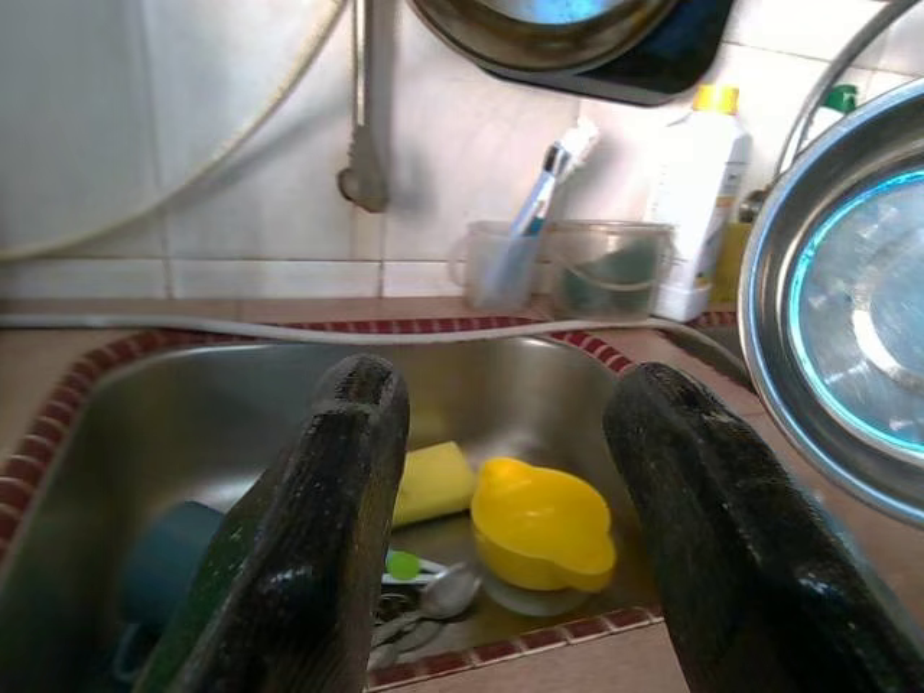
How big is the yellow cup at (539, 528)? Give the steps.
Actual size ≈ 10.5 cm
Opposite edges: (471, 511), (614, 548)
Size in pixels = √((614 − 471)² + (548 − 511)²) = 148 px
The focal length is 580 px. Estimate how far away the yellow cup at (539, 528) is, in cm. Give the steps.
Depth = focal length × actual size ÷ size in pixels = 580 × 10.5 ÷ 148 = 41.1 cm
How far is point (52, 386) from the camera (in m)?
0.352
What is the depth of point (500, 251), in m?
0.527
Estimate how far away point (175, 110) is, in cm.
44.8
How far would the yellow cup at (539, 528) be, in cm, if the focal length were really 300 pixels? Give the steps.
Depth = focal length × actual size ÷ size in pixels = 300 × 10.5 ÷ 148 = 21.3 cm
